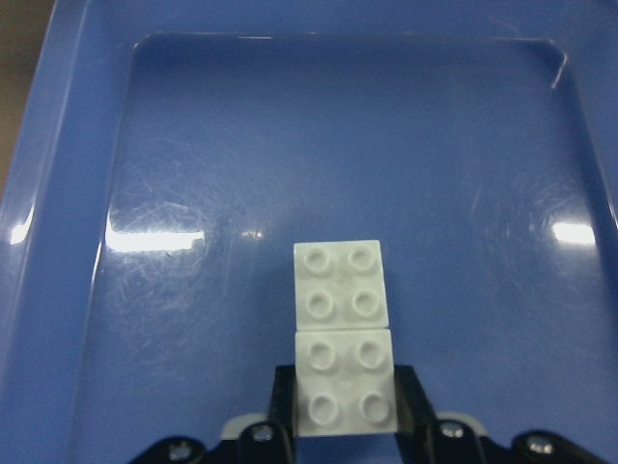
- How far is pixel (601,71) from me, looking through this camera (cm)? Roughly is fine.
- Close to 21 centimetres.
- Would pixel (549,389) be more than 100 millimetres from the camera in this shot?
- yes
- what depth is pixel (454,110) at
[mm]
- About 211 millimetres from the camera.
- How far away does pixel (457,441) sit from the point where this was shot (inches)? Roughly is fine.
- About 4 inches from the camera.
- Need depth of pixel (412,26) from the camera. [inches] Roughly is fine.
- About 9 inches from the camera.
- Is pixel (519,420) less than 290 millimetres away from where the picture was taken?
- yes
